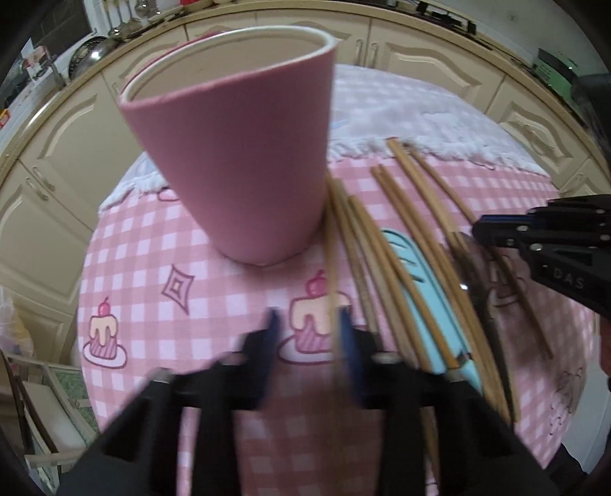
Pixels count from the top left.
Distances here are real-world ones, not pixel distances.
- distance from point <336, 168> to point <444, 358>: 0.151 m
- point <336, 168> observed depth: 0.170 m
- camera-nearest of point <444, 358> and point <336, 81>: Point <444, 358>
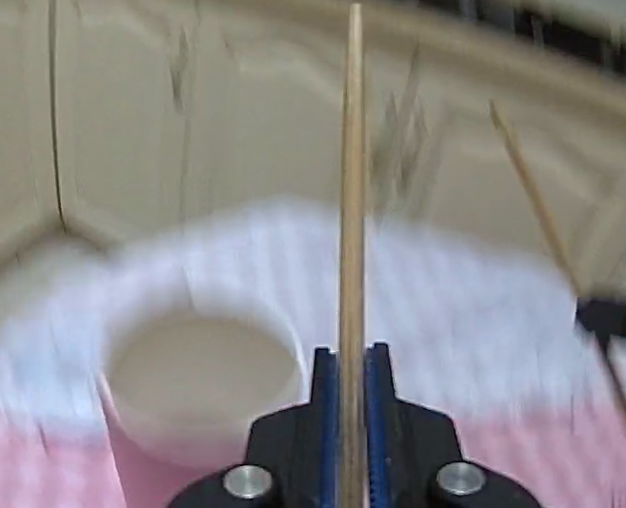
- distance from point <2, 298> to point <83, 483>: 1.202 m
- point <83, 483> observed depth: 0.264 m
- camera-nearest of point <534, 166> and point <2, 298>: Point <534, 166>
